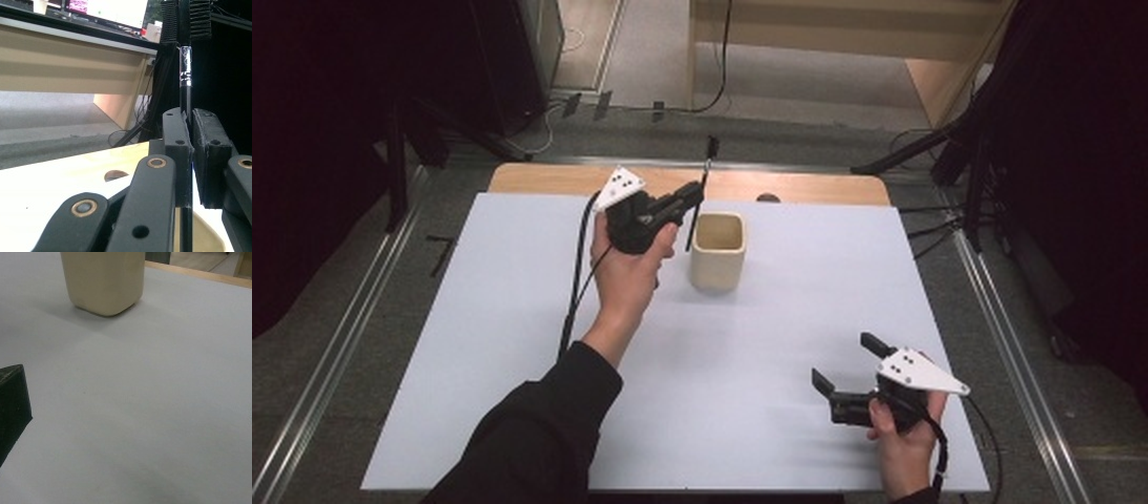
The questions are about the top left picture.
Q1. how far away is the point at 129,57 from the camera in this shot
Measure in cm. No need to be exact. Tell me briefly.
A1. Around 165 cm.

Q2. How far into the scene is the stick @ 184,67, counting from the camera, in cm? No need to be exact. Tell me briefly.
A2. Close to 11 cm.

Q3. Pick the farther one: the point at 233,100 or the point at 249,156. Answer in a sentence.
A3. I'd go with the point at 233,100.

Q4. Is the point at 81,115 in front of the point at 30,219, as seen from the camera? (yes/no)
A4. no

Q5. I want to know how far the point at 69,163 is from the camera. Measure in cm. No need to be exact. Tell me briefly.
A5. Maybe 42 cm.

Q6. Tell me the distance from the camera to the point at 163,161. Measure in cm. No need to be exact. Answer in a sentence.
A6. It's about 7 cm away.

